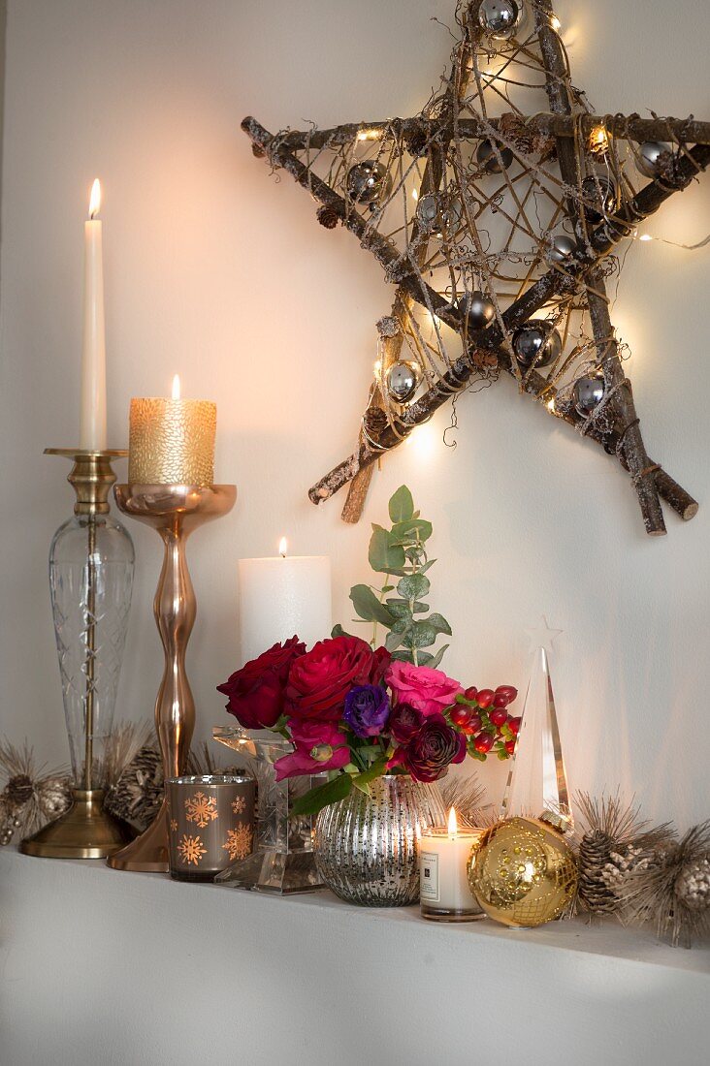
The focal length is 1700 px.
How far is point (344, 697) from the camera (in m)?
1.233
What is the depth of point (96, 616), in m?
1.478
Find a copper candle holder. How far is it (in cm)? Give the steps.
Location: (176, 636)
Edge pixels: (152, 872), (181, 485)
Size in pixels = sqrt((181 - 152)^2 + (872 - 485)^2) = 388 px
Real size ≈ 32.7 cm
Distance from the camera = focal length * real size / size in pixels = 1700 * 32.7 / 388 = 143.3 cm
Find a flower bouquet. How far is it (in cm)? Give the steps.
Location: (374, 684)
Edge pixels: (295, 812), (430, 524)
Size in pixels = sqrt((430 - 295)^2 + (812 - 524)^2) = 318 px
Real size ≈ 23.4 cm
Distance from the camera = focal length * real size / size in pixels = 1700 * 23.4 / 318 = 125.1 cm
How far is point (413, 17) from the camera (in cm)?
141.8
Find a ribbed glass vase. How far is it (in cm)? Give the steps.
Location: (377, 841)
Edge pixels: (339, 895), (417, 781)
Size in pixels = sqrt((417 - 339)^2 + (895 - 781)^2) = 138 px
Real size ≈ 10.2 cm
Distance from the camera = focal length * real size / size in pixels = 1700 * 10.2 / 138 = 125.7 cm
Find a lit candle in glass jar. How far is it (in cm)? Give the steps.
Location: (447, 873)
Edge pixels: (448, 921), (452, 807)
Size in pixels = sqrt((452 - 448)^2 + (921 - 807)^2) = 114 px
Real size ≈ 8.2 cm
Distance from the camera = focal length * real size / size in pixels = 1700 * 8.2 / 114 = 122.3 cm
